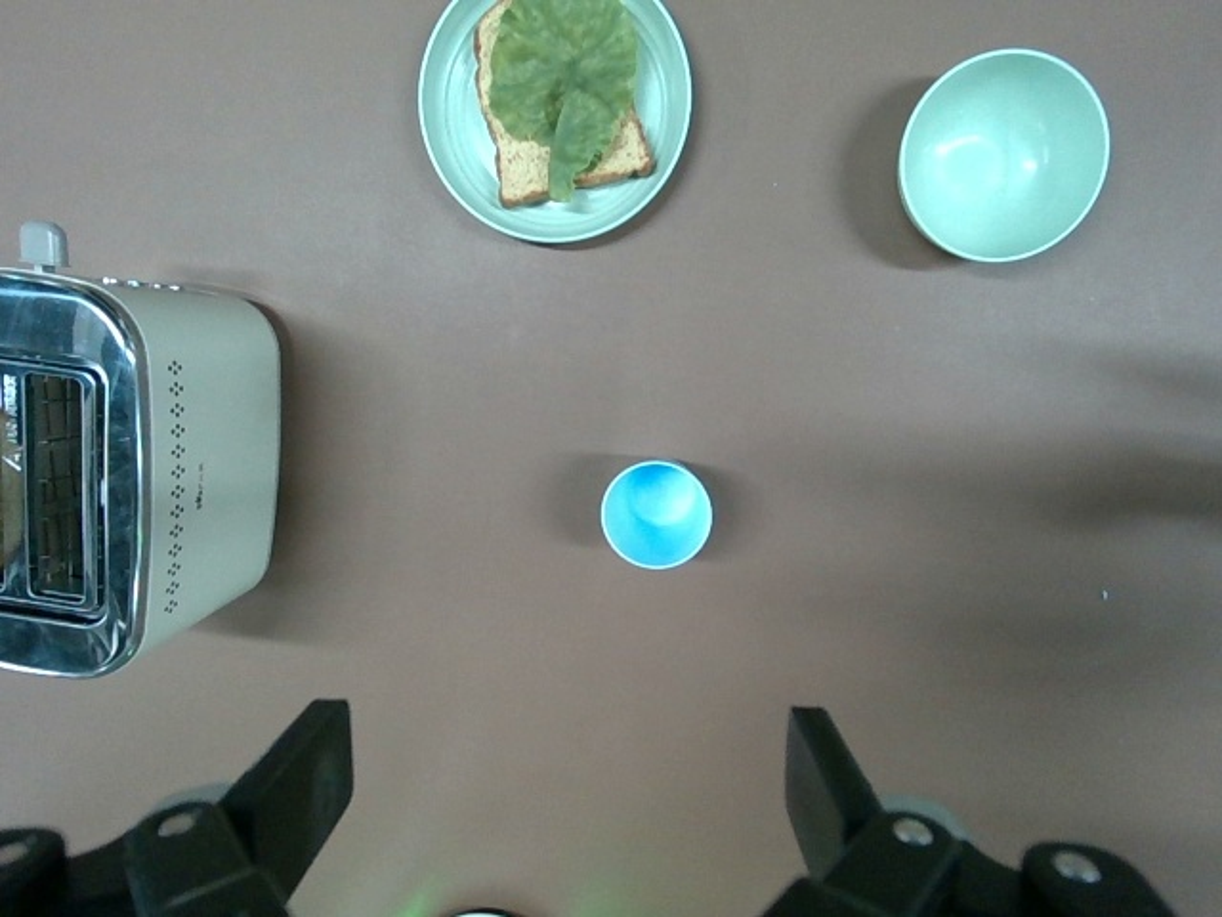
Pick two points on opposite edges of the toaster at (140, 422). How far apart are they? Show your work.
Actual span ≈ 23.8 cm
Edge pixels: (140, 281), (140, 652)
Span in pixels = 652 - 281 = 371 px
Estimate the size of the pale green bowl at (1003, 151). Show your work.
Actual span ≈ 13.6 cm
Edge pixels: (1004, 50), (1004, 260)
Span in pixels = 260 - 50 = 210 px
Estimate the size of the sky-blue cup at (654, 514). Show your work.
Actual span ≈ 8.1 cm
Edge pixels: (602, 514), (711, 514)
Span in pixels = 711 - 602 = 109 px
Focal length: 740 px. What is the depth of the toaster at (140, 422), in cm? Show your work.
Distance from the camera = focal length × actual span / span in pixels = 740 × 23.8 / 371 = 47.5 cm
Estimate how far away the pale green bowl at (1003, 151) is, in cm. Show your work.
Distance from the camera = focal length × actual span / span in pixels = 740 × 13.6 / 210 = 47.9 cm
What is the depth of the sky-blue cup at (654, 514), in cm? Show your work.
Distance from the camera = focal length × actual span / span in pixels = 740 × 8.1 / 109 = 55.0 cm
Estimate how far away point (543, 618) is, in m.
0.628
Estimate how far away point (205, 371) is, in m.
0.492
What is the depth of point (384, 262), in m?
0.587
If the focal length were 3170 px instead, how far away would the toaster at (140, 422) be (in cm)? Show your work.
Distance from the camera = focal length × actual span / span in pixels = 3170 × 23.8 / 371 = 203.4 cm
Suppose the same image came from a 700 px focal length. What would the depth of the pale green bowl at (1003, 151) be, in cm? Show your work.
Distance from the camera = focal length × actual span / span in pixels = 700 × 13.6 / 210 = 45.3 cm
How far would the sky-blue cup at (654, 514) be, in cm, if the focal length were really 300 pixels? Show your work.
Distance from the camera = focal length × actual span / span in pixels = 300 × 8.1 / 109 = 22.3 cm
